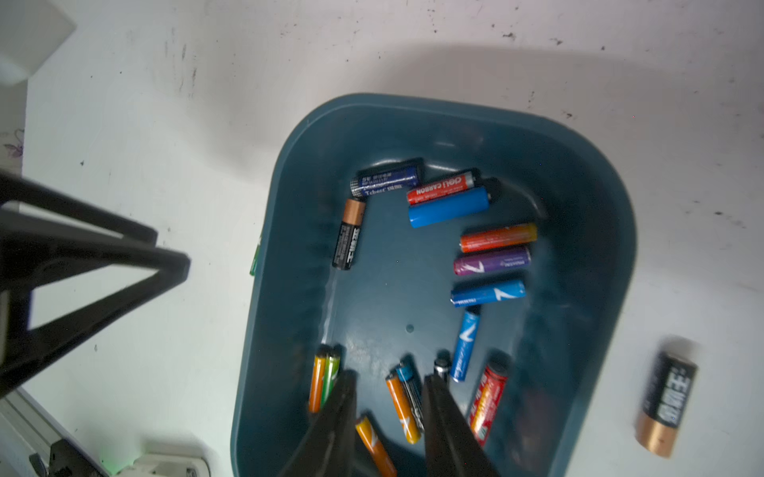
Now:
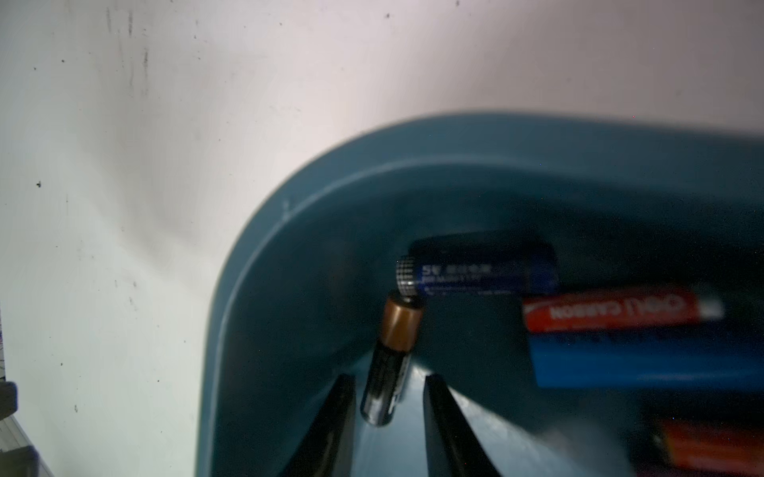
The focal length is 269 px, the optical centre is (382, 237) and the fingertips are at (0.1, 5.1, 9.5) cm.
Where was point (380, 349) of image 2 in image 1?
[342, 225]
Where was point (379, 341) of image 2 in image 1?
[342, 221]
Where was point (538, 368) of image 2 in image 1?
[412, 219]
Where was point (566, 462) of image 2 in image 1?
[428, 266]
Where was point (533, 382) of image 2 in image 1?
[413, 229]
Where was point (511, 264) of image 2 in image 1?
[400, 171]
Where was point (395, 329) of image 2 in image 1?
[350, 213]
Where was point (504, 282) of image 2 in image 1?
[397, 180]
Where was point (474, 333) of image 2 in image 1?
[387, 212]
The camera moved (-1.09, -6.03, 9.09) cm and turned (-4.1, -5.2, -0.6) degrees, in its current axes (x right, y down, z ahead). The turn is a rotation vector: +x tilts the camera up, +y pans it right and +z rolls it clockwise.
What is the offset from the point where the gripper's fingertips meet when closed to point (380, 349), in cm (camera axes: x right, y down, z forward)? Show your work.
In image 1: (342, 225)
Lens distortion: small
Without the rotation = (342, 225) rotated by (4.1, 5.2, 0.6) degrees = (367, 206)
Disparity in y = 206 − 349 = -143 px
Pixels from centre = 206 − 237 = -31 px
Depth = (focal length × move down − pixels from centre × move ahead) ÷ disparity = (269 × (-6.03) − (-31) × 9.09) ÷ (-143) = (-1622.07 − (-281.79)) ÷ (-143) = -1340.28 ÷ (-143) = 9.4 cm
Right of the camera ≈ -0.1 cm
Down from the camera ≈ 3.7 cm
From the fingertips = (right, down, depth) − fingertips = (-0.1, 3.7, 9.4) − (0.1, 5.1, 9.5) = (-0.2, -1.4, -0.1) cm
Is that point where the fingertips would close? maybe
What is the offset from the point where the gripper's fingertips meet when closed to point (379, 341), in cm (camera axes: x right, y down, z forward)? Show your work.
In image 1: (342, 221)
Lens distortion: small
Without the rotation = (342, 221) rotated by (4.1, 5.2, 0.6) degrees = (367, 202)
Disparity in y = 202 − 341 = -139 px
Pixels from centre = 202 − 237 = -35 px
Depth = (focal length × move down − pixels from centre × move ahead) ÷ disparity = (269 × (-6.03) − (-35) × 9.09) ÷ (-139) = (-1622.07 − (-318.15)) ÷ (-139) = -1303.92 ÷ (-139) = 9.4 cm
Right of the camera ≈ -0.1 cm
Down from the camera ≈ 3.4 cm
From the fingertips = (right, down, depth) − fingertips = (-0.1, 3.4, 9.4) − (0.1, 5.1, 9.5) = (-0.2, -1.7, -0.1) cm
Is that point where the fingertips would close? maybe
